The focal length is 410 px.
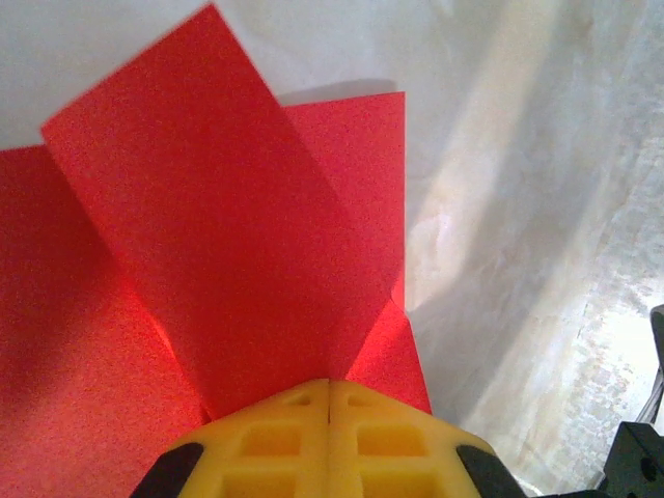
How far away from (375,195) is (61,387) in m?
0.07

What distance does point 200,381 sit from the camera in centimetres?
7.1

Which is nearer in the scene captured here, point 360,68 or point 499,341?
point 360,68

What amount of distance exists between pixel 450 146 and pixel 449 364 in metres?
0.07

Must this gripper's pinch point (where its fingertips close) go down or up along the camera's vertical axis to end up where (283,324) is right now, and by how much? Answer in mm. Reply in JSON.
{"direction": "up", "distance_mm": 20}

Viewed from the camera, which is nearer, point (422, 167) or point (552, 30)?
point (422, 167)

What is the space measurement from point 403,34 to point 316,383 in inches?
2.98

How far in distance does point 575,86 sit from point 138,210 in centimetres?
15.5

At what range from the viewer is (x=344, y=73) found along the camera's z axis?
7.7 cm

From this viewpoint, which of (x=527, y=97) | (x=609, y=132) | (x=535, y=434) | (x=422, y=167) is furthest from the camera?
(x=535, y=434)

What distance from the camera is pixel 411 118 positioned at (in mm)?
92

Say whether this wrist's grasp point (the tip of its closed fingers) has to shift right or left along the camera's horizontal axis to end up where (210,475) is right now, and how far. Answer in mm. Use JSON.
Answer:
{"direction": "left", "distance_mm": 17}

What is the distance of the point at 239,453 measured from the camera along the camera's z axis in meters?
0.06

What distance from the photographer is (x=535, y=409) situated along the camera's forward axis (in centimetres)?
20.4

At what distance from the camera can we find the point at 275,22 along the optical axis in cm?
6.5

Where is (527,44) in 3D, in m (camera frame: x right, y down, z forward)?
(0.059, -0.060, 0.117)

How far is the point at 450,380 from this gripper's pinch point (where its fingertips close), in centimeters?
5.9

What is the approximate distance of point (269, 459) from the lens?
0.06 metres

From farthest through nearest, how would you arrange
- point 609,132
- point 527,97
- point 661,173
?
point 661,173, point 609,132, point 527,97

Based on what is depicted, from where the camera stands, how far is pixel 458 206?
113 millimetres

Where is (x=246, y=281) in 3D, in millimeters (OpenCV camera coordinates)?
(-14, 5, 72)

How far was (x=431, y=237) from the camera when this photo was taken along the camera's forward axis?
108 mm

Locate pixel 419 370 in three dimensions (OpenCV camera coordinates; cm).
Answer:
(2.7, 3.4, 11.6)

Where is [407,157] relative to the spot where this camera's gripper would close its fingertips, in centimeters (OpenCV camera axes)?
(1.8, -5.6, 0.1)

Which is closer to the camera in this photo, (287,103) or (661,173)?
(287,103)

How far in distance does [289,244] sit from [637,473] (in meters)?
0.14

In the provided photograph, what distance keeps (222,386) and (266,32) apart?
2.39 inches
